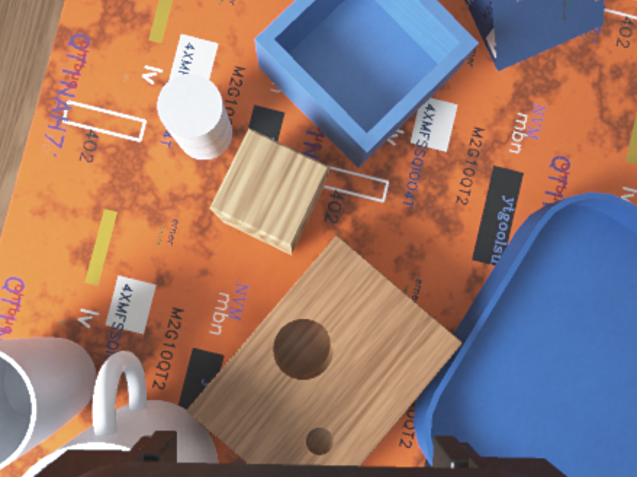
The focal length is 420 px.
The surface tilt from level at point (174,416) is 90°.
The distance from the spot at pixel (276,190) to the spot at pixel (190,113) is 6.6 cm.
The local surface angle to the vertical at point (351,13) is 90°.
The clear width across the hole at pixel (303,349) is 3.5 cm.
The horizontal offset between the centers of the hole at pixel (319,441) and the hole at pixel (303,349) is 5.3 cm.
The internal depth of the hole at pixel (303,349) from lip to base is 2.1 cm.
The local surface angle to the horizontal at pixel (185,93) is 0°.
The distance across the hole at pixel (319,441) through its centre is 1.5 cm.
